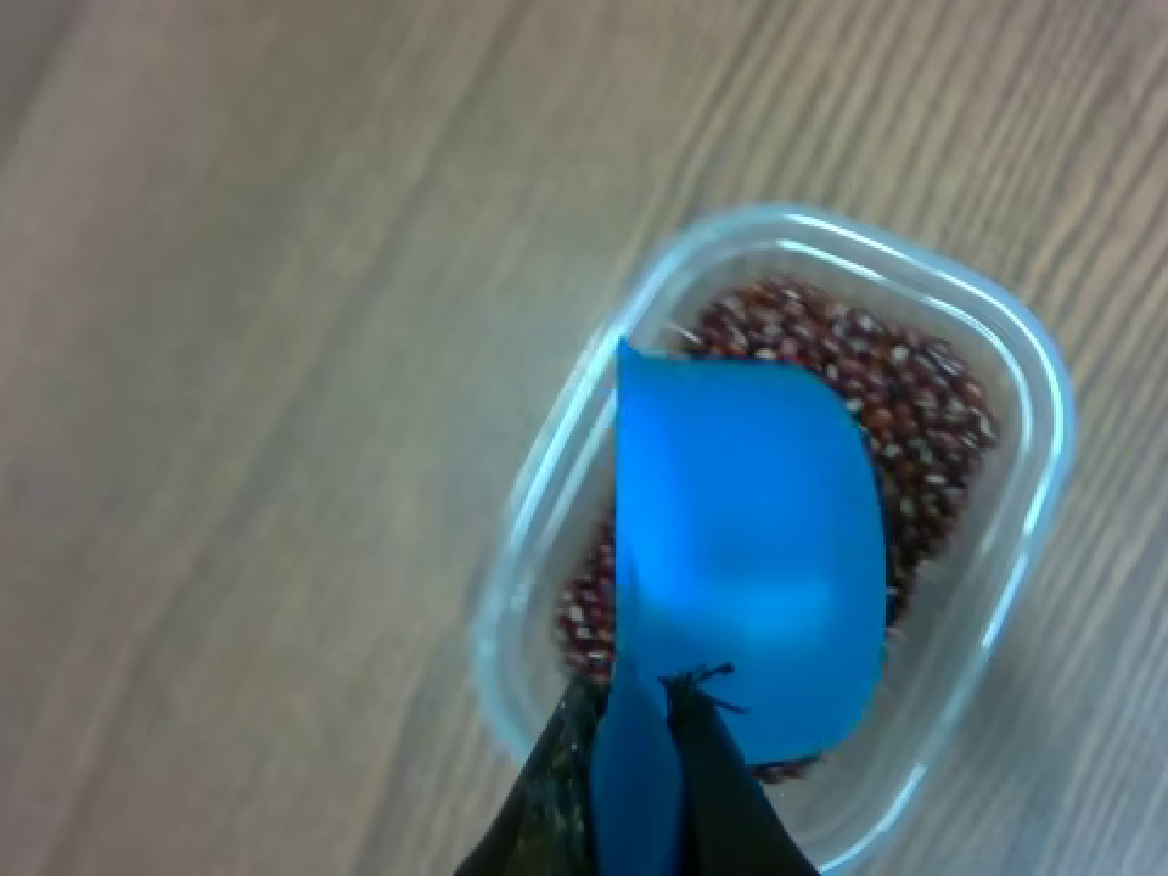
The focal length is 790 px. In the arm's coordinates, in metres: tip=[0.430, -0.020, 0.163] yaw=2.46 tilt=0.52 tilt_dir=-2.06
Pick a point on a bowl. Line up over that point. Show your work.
Bowl: pixel (745, 244)
Where the gripper would land: (716, 583)
Offset right in the picture ≈ 0.010 m
Offset up in the picture ≈ 0.092 m
Picture right, in the arm's axes = (cos(yaw), sin(yaw)) = (cos(2.46), sin(2.46)) = (-0.777, 0.630)
Picture up, in the arm's axes = (-sin(yaw), cos(yaw)) = (-0.630, -0.777)
Move = offset right · picture right + offset up · picture up = 0.010 · (-0.777, 0.630) + 0.092 · (-0.630, -0.777) = (-0.066, -0.065) m
Goal = tip + move = (0.430, -0.020) + (-0.066, -0.065) = (0.364, -0.085) m
Distance to move = √((-0.066)² + (-0.065)²) = 0.093 m
Lined up already (within 0.02 m)? 0.093 ≥ 0.02, so no
